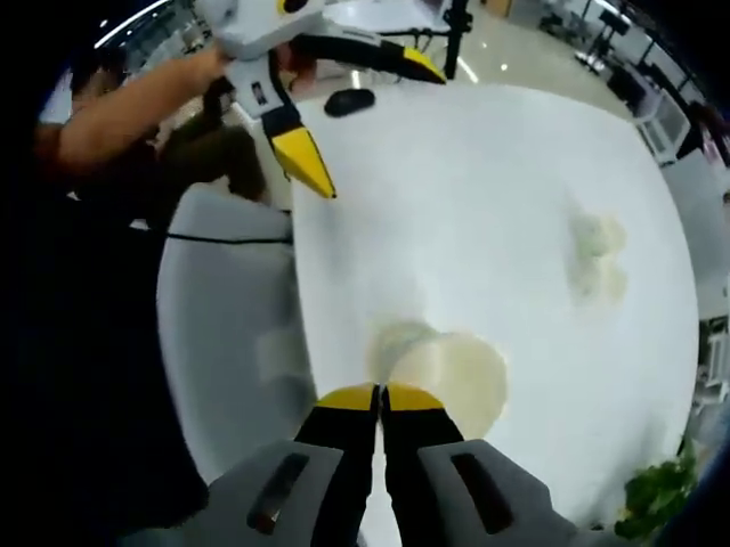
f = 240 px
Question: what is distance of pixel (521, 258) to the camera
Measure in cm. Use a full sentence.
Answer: Looking through the camera, pixel (521, 258) is about 30.4cm away.

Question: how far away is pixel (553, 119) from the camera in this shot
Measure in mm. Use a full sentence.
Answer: The camera sees pixel (553, 119) at a depth of 360mm.

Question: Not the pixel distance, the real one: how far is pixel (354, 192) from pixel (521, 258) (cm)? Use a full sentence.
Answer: Pixel (354, 192) and pixel (521, 258) sit about 26.5cm from each other.

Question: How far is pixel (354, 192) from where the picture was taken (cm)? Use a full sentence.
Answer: Pixel (354, 192) is at a depth of 34.2cm.

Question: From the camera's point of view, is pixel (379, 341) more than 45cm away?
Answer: no

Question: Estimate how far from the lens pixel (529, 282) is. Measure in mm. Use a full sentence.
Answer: The depth of pixel (529, 282) is 297mm.

